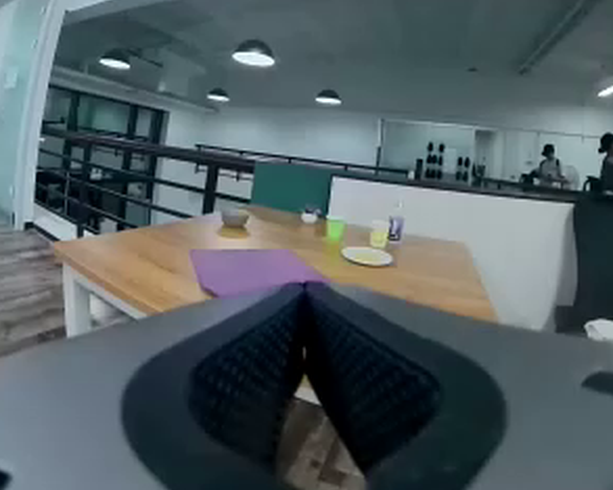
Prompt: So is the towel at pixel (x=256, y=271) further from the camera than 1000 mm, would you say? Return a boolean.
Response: False

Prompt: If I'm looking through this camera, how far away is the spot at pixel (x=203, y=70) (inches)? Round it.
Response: 180

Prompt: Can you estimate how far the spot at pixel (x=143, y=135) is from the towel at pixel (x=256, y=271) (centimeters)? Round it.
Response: 503

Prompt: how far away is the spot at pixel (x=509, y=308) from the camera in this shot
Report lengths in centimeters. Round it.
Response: 126

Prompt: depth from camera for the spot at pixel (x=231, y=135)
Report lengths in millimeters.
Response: 4988

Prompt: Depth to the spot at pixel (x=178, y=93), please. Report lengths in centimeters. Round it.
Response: 453

